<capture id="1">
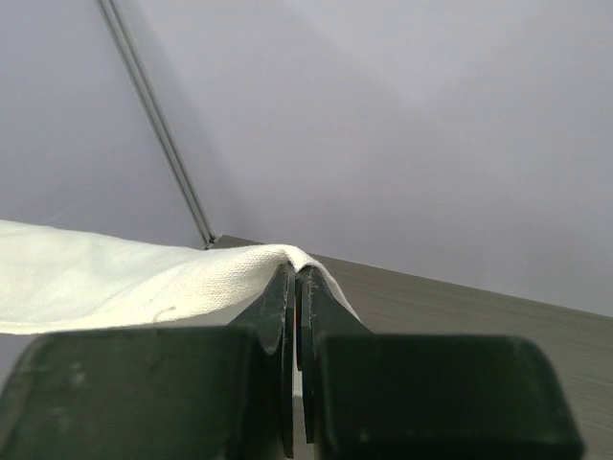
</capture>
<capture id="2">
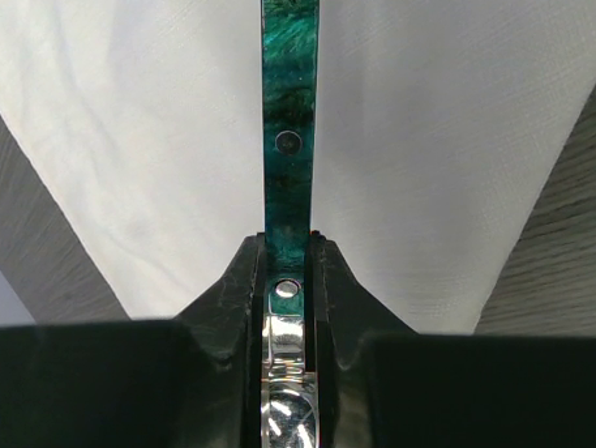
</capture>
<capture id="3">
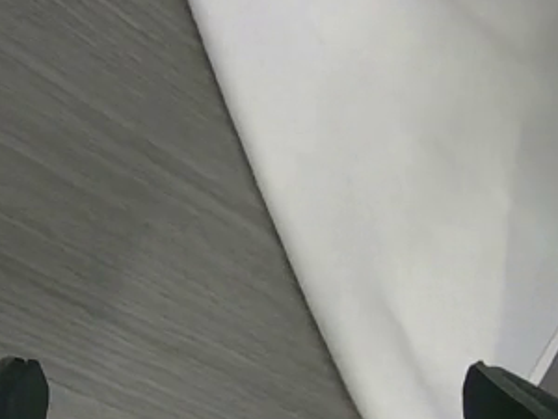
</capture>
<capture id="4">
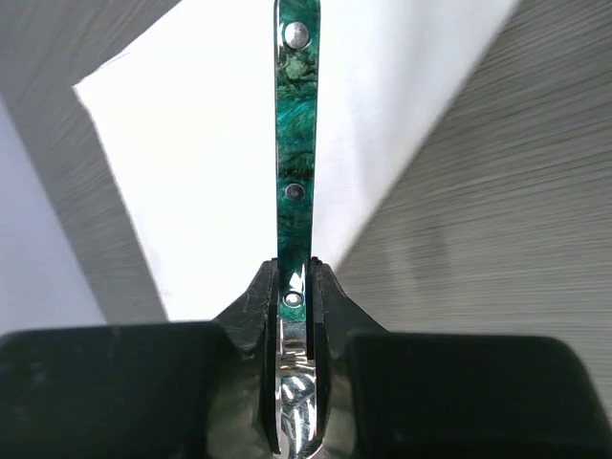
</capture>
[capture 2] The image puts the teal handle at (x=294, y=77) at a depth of 11 centimetres.
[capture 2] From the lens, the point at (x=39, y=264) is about 40 centimetres away.
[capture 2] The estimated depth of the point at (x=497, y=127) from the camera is 12 centimetres.
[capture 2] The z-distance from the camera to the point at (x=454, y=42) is 12 centimetres.
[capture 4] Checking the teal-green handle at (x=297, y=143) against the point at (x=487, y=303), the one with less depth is the teal-green handle at (x=297, y=143).
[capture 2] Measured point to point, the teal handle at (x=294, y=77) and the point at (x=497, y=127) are 5 centimetres apart.
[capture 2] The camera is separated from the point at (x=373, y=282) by 17 centimetres.
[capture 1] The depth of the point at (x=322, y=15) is 60 centimetres.
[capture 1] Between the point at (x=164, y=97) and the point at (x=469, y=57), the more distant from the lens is the point at (x=164, y=97).
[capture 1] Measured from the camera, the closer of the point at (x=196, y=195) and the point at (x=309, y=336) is the point at (x=309, y=336).
